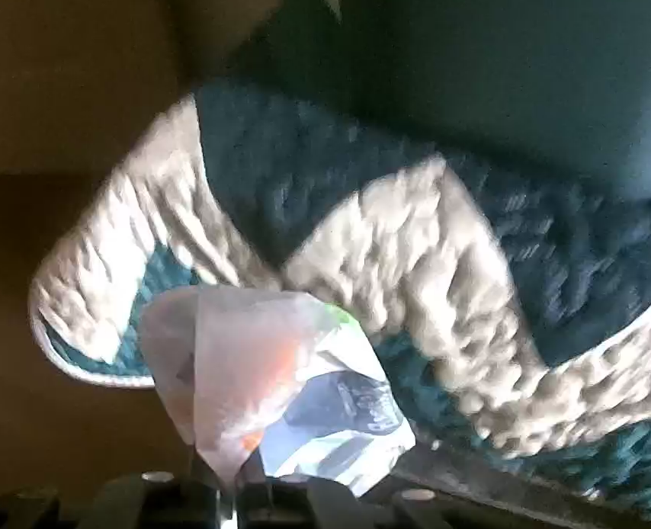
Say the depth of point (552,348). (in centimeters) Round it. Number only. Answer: 25
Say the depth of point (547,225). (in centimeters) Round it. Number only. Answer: 25
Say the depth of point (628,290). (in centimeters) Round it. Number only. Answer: 23
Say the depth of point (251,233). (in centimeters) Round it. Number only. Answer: 28
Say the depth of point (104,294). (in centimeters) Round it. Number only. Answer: 32
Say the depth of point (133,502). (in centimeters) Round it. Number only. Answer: 8
